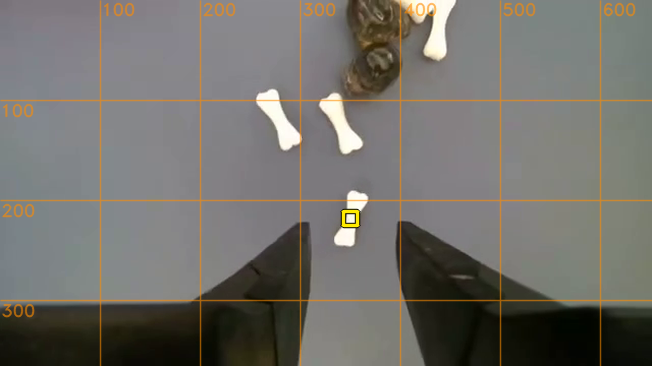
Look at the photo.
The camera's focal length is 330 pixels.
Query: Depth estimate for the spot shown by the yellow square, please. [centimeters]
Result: About 14.5 cm
